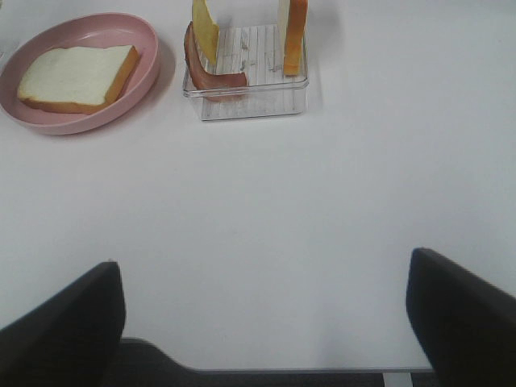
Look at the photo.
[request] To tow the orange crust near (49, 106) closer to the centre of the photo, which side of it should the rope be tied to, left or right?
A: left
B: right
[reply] B
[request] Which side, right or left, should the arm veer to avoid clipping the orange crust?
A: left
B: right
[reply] B
